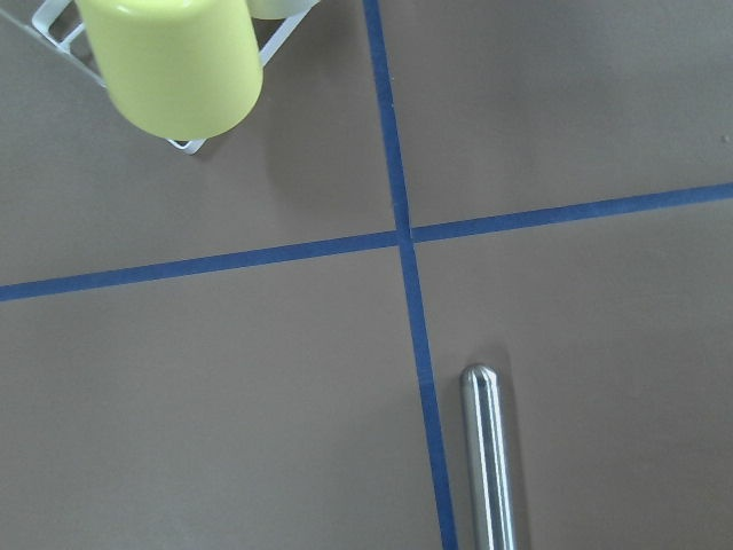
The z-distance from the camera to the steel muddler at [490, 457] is 34cm.
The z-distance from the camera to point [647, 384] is 34cm.
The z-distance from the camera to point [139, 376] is 34cm.
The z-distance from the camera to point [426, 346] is 34cm.
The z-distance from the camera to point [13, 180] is 34cm.
